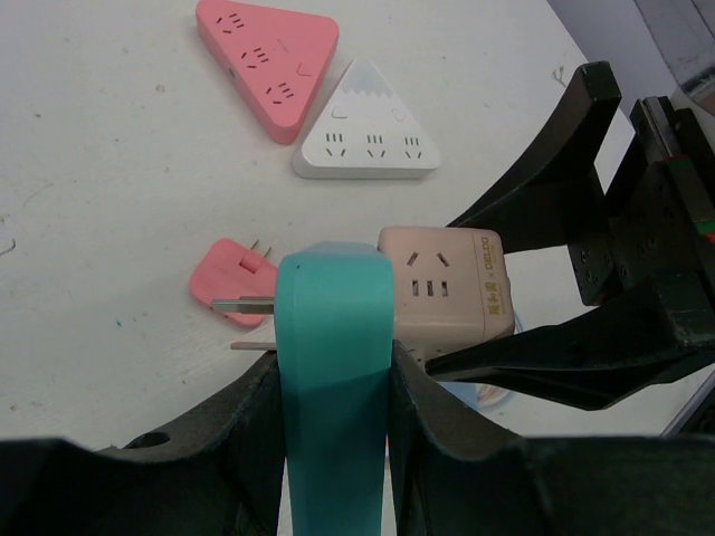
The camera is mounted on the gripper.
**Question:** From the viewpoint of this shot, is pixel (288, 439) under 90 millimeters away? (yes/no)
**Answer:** No.

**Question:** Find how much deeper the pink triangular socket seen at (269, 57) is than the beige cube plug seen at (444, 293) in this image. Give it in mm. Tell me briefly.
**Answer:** The pink triangular socket seen at (269, 57) sits 214 millimeters further back.

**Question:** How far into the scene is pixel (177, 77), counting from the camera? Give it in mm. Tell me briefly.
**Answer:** 397 millimeters, roughly.

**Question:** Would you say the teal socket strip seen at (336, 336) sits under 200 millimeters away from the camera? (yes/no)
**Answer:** Yes.

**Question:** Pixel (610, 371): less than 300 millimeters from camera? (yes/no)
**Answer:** Yes.

